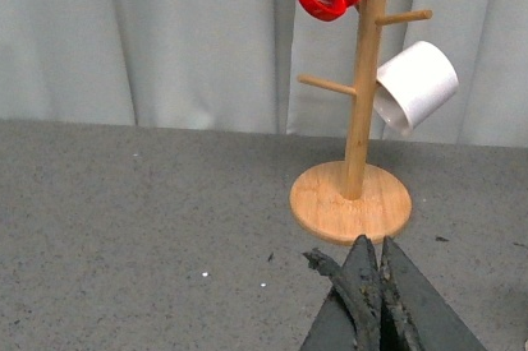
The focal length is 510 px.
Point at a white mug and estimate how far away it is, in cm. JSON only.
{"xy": [418, 79], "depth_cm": 47.0}
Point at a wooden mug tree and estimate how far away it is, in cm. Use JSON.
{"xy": [341, 201], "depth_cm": 54.5}
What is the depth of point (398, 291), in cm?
8.1
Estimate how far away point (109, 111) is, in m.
0.657
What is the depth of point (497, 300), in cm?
46.2
